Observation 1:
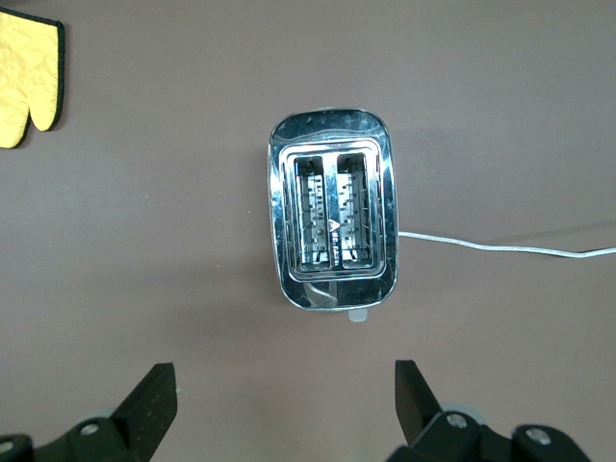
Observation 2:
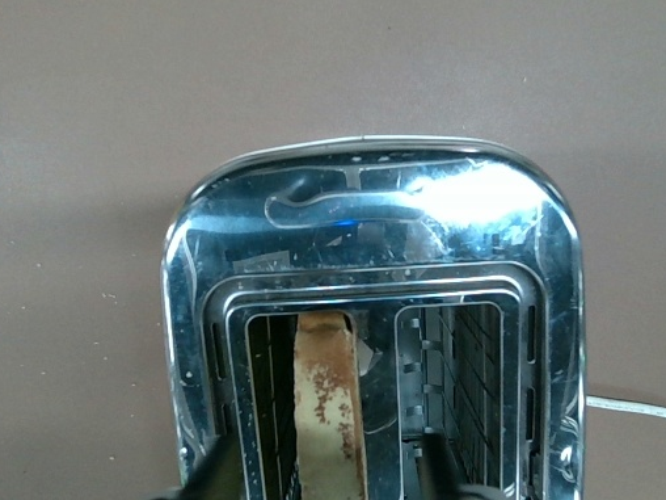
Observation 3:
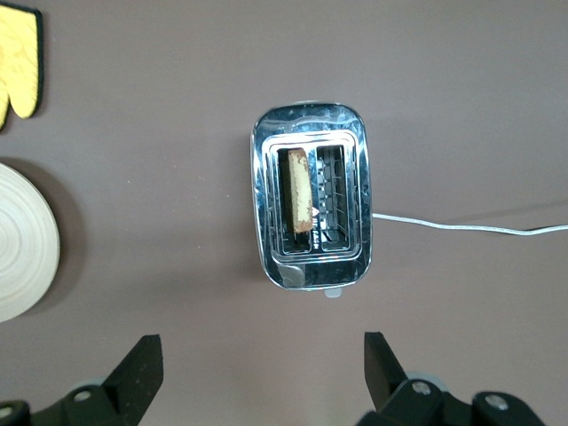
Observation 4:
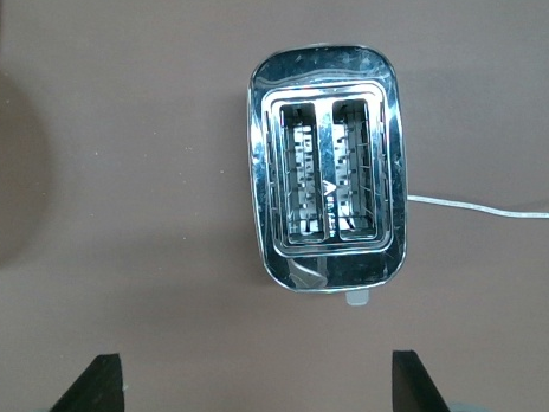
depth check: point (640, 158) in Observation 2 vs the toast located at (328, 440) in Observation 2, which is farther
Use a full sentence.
Of point (640, 158) in Observation 2 and the toast located at (328, 440) in Observation 2, the more remote from the camera is point (640, 158) in Observation 2.

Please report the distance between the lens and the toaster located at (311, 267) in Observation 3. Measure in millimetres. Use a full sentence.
The depth of the toaster located at (311, 267) in Observation 3 is 461mm.

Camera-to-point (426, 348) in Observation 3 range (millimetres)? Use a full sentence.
From the lens, point (426, 348) in Observation 3 is about 667mm away.

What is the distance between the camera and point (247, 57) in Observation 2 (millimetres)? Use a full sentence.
The image puts point (247, 57) in Observation 2 at a depth of 334mm.

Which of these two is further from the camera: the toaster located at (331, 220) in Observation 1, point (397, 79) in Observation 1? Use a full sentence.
Comparing the toaster located at (331, 220) in Observation 1 with point (397, 79) in Observation 1, the object at greater depth is point (397, 79) in Observation 1.

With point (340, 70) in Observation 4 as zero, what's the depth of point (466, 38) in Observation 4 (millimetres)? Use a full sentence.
The depth gap between point (340, 70) in Observation 4 and the farther point (466, 38) in Observation 4 is 157mm.

